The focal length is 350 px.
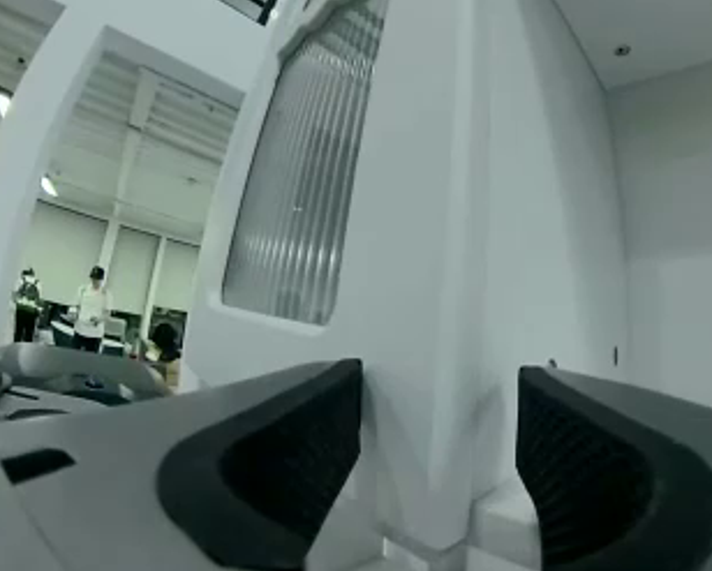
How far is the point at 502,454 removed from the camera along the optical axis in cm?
11.0

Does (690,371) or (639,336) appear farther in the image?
(639,336)

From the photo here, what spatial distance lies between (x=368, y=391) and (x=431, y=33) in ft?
0.449

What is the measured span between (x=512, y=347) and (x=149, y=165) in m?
4.086

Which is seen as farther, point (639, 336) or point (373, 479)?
point (639, 336)

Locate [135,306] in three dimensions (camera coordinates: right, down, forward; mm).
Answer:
(-3909, 491, 6139)

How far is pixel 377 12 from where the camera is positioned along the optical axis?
0.631ft

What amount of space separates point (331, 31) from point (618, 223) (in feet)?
0.994

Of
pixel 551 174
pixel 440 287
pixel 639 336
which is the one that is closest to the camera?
pixel 440 287

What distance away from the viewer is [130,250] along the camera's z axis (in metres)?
6.033

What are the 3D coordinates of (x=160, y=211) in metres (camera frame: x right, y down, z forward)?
(-2.831, -0.935, 4.884)

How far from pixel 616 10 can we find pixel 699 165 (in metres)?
0.162

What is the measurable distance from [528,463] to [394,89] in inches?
5.37

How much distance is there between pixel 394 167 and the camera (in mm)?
117

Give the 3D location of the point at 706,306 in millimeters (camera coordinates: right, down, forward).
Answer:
(280, 35, 201)

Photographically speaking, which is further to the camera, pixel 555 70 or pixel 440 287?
pixel 555 70

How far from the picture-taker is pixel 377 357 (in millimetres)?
116

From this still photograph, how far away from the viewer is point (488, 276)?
105 millimetres

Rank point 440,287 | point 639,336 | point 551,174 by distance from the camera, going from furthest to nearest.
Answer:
point 639,336
point 551,174
point 440,287

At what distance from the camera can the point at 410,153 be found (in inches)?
4.47

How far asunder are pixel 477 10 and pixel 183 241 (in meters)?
6.856

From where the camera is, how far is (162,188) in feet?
13.281

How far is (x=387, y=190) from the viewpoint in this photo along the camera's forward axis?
0.119 metres
